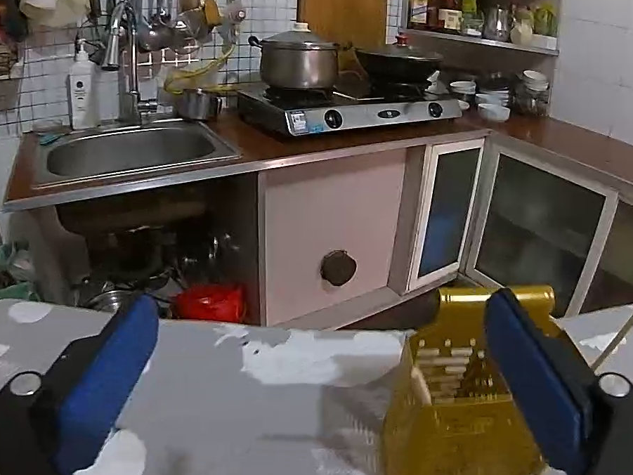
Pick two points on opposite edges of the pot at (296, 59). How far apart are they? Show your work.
True size ~ 23.0 cm
Opposite edges: (260, 55), (337, 57)
Apparent size = sqrt((337 - 260)**2 + (57 - 55)**2) = 77 px
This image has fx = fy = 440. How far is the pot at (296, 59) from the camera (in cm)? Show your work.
Depth = focal length * true size / apparent size = 440 * 23.0 / 77 = 131.4 cm
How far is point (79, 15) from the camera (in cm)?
109.0
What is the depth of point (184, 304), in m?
1.219
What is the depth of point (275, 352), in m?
0.448
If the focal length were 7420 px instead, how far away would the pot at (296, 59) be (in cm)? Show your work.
Depth = focal length * true size / apparent size = 7420 * 23.0 / 77 = 2216.4 cm
